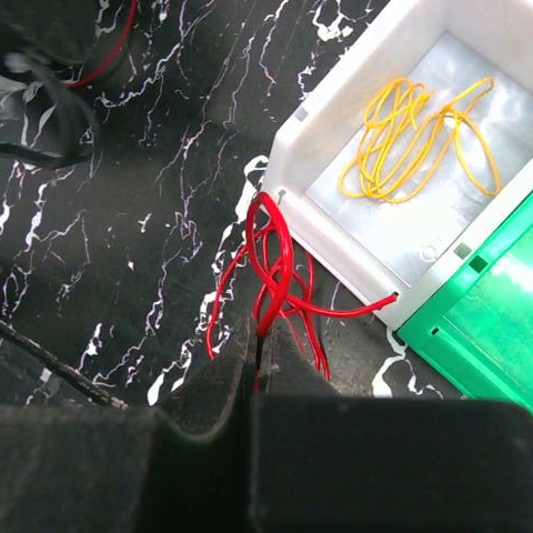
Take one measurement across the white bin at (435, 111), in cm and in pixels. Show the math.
Actual span ≈ 12.1 cm
Endpoints: (358, 38), (525, 197)
Apparent span = √((525 - 358)² + (197 - 38)²) = 231 px
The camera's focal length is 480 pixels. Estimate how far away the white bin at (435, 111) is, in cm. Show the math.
Distance = focal length · actual span / apparent span = 480 · 12.1 / 231 = 25.1 cm
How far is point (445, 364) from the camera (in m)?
0.274
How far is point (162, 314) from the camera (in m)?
0.364
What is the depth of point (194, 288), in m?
0.358
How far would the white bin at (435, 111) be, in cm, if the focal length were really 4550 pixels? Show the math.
Distance = focal length · actual span / apparent span = 4550 · 12.1 / 231 = 238.3 cm
